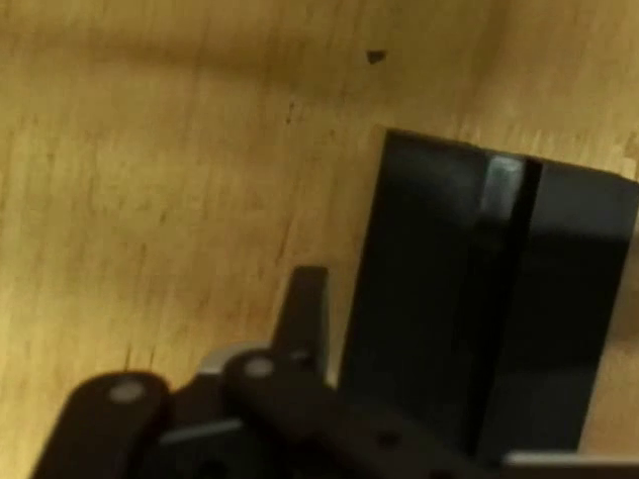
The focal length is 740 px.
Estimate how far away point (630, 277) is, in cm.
19.6
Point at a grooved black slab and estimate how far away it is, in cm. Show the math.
Pixel: (500, 229)
Edges: (358, 277), (605, 328)
Size in the image = √((605 − 358)² + (328 − 277)²) = 252 px
Physical size ≈ 6.2 cm
Depth = focal length × physical size / size in the image = 740 × 6.2 / 252 = 18.2 cm
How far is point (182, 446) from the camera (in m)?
0.109
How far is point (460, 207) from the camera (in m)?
0.180
